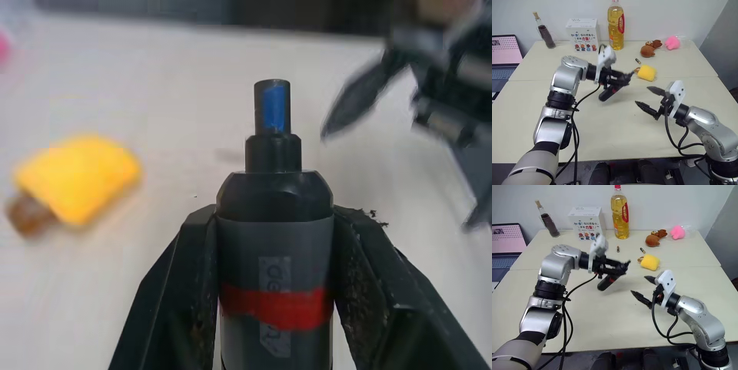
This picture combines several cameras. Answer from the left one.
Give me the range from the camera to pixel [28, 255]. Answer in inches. About 10 in.
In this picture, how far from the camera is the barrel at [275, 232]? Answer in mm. About 75 mm.
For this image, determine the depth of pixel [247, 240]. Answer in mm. About 77 mm.
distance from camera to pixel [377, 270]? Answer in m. About 0.06 m.
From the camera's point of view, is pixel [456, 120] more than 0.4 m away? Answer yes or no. No.
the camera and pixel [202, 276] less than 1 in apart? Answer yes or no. No.
